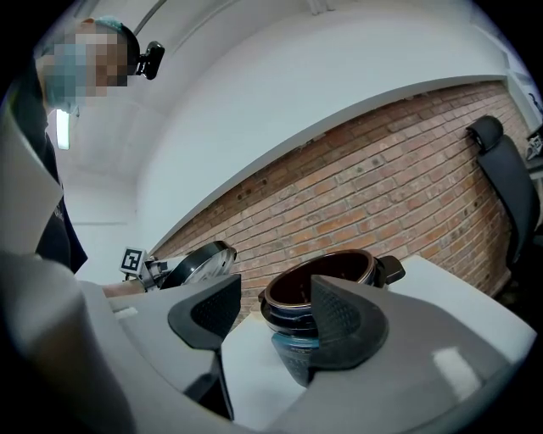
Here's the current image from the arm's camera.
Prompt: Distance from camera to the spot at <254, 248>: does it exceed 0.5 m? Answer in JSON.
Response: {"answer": true}

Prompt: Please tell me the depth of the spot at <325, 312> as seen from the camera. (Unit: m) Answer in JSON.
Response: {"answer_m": 0.071}

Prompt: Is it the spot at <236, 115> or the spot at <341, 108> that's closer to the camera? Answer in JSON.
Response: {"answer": "spot at <341, 108>"}

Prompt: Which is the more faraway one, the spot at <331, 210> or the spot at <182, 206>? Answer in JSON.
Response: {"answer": "spot at <182, 206>"}

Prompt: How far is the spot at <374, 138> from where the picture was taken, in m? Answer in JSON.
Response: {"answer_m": 0.450}

